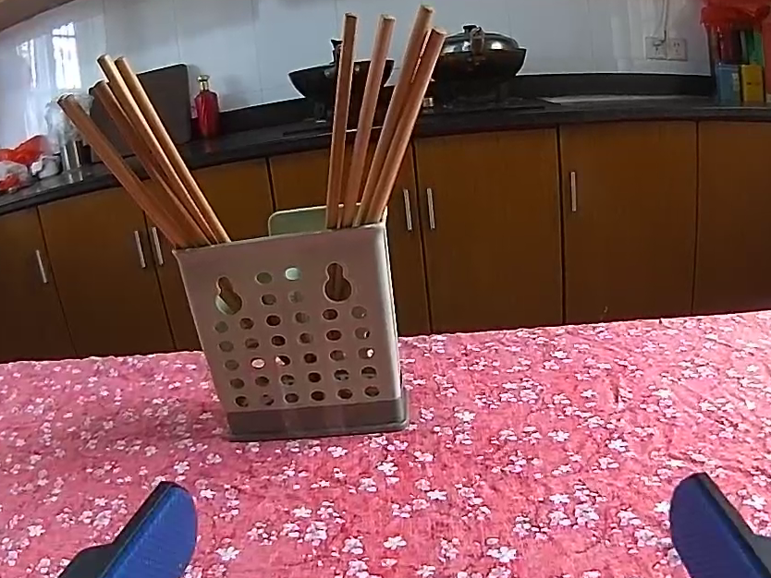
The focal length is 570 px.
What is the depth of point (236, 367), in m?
0.366
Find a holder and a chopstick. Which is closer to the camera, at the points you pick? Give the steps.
Holder: at (294, 314), depth: about 34.9 cm
Chopstick: at (350, 176), depth: about 30.5 cm
Compare the depths: 30.5 < 34.9
Answer: chopstick
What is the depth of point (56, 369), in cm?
51.3
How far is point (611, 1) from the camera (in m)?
1.790
